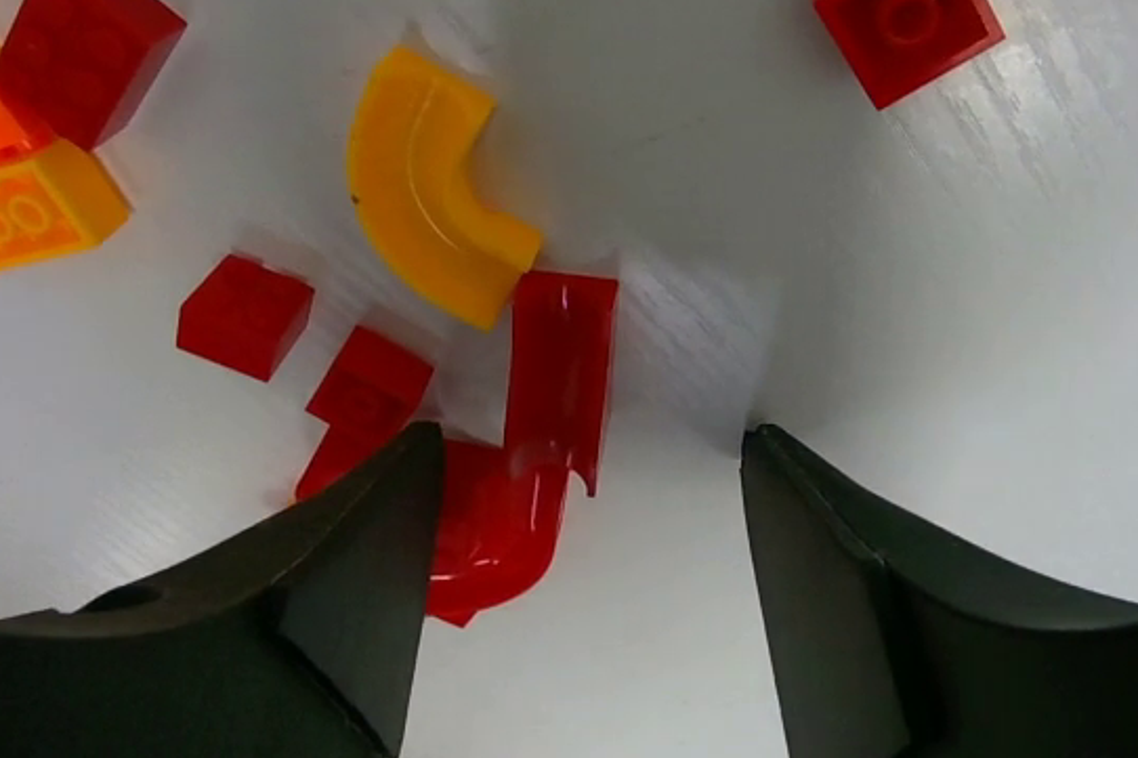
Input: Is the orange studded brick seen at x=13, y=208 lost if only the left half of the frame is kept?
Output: no
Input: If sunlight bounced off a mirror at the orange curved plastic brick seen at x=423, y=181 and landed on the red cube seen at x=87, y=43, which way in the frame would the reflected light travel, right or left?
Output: left
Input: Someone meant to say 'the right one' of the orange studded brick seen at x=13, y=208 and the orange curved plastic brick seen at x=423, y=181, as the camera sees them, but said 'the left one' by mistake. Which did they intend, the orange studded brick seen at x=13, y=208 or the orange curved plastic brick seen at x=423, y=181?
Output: the orange curved plastic brick
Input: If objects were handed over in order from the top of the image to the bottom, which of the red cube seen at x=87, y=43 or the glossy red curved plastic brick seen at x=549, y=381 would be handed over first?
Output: the red cube
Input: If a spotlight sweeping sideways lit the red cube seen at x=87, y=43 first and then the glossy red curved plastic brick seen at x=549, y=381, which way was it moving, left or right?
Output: right
